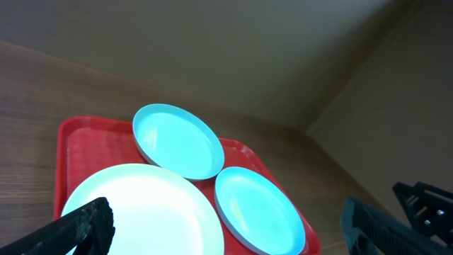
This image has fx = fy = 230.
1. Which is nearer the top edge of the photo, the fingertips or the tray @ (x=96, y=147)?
The tray @ (x=96, y=147)
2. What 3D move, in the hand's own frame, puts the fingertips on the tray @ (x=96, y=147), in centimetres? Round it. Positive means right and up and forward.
-19, -10, 22
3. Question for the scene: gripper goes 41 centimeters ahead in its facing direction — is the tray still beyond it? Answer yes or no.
No
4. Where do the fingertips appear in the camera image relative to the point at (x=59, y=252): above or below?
Above
